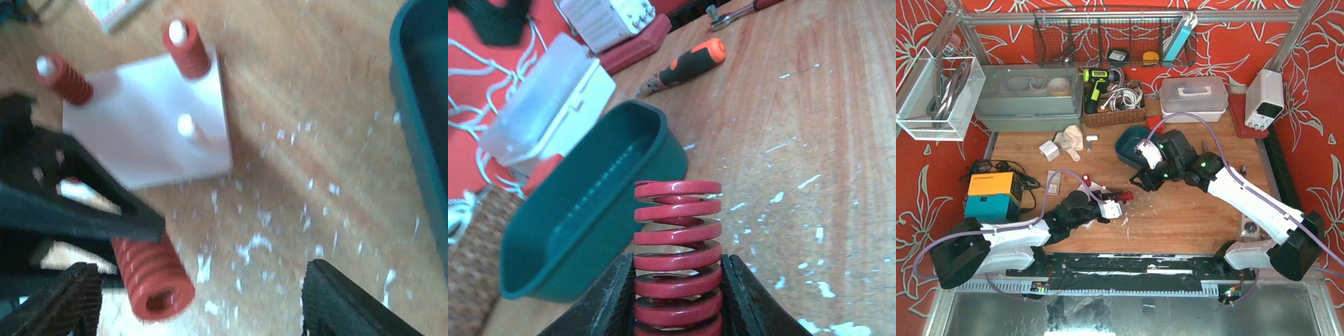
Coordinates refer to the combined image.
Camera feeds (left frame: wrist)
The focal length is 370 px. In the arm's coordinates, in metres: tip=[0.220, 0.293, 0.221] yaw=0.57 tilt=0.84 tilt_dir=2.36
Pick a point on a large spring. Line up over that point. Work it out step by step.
Large spring: pixel (149, 275)
Spot straight below the gripper: (266, 281)
Offset right in the image ≈ -0.039 m
Offset up in the image ≈ 0.002 m
Image right, in the arm's axes = (cos(yaw), sin(yaw)) = (cos(0.57), sin(0.57)) = (0.842, 0.540)
Image up, in the arm's axes = (-sin(yaw), cos(yaw)) = (-0.540, 0.842)
Move = offset right × image right + offset up × image up = -0.039 × (0.842, 0.540) + 0.002 × (-0.540, 0.842) = (-0.034, -0.019) m
Goal = tip + move = (0.220, 0.293) + (-0.034, -0.019) = (0.186, 0.274) m
Length of the move = √((-0.034)² + (-0.019)²) = 0.039 m
Already lined up (within 0.02 m)? 0.039 ≥ 0.02, so no
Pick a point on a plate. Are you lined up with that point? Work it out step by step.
Plate: pixel (147, 124)
Spot straight below the gripper: (266, 281)
Offset right in the image ≈ -0.098 m
Offset up in the image ≈ 0.136 m
Image right, in the arm's axes = (cos(yaw), sin(yaw)) = (cos(0.57), sin(0.57)) = (0.842, 0.540)
Image up, in the arm's axes = (-sin(yaw), cos(yaw)) = (-0.540, 0.842)
Move = offset right × image right + offset up × image up = -0.098 × (0.842, 0.540) + 0.136 × (-0.540, 0.842) = (-0.156, 0.062) m
Goal = tip + move = (0.220, 0.293) + (-0.156, 0.062) = (0.064, 0.355) m
Length of the move = √((-0.156)² + 0.062²) = 0.168 m
Lined up (within 0.02 m)? 0.168 ≥ 0.02, so no
